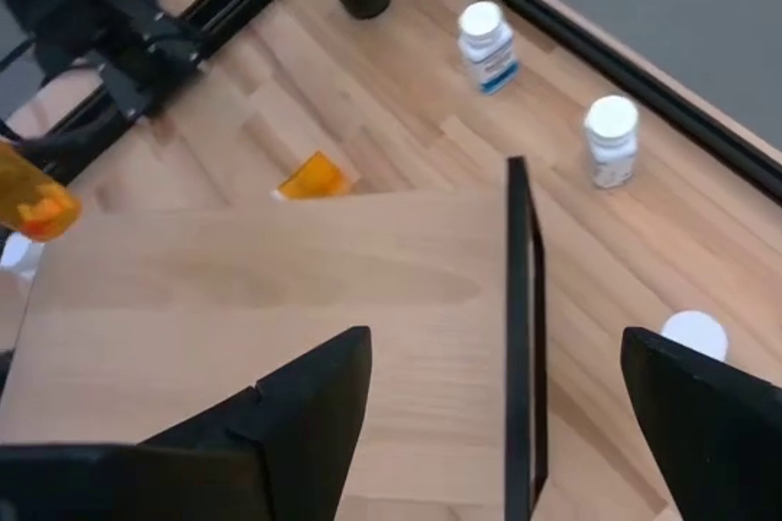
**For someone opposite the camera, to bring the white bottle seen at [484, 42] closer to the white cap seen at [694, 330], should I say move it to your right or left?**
left

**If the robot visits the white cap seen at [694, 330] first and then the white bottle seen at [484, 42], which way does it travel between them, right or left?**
left

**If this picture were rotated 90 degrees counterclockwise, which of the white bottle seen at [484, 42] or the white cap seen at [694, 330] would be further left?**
the white bottle

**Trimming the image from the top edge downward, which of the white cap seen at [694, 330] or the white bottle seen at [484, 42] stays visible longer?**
the white cap

